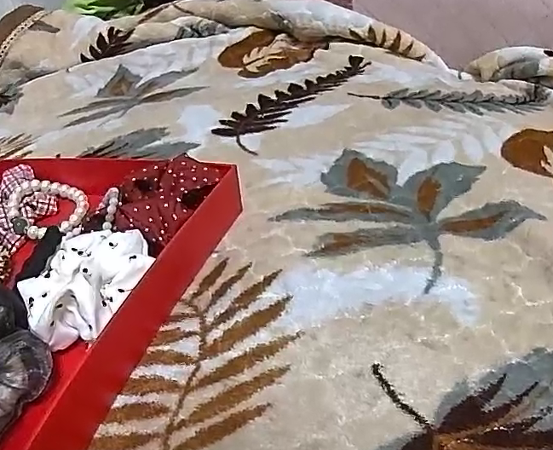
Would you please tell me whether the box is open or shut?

The box is open.

Find the depth of the tray at x=97, y=380. Report lengths in centimetres. Format: JSON

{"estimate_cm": 22.3}

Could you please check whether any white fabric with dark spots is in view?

Yes, there is white fabric with dark spots.

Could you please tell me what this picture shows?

It shows a red box holding fabric accessories and beaded bracelets, resting on a soft beige blanket with a leaf pattern.

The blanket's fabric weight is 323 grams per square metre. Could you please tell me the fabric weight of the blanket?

The blanket's fabric weight is 323 grams per square metre.

From the camera, how far is the point at x=289, y=210? Report lengths in centimetres. Format: JSON

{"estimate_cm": 34.7}

distance camera the point at x=331, y=280
Report lengths in centimetres. Format: JSON

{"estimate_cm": 28.4}

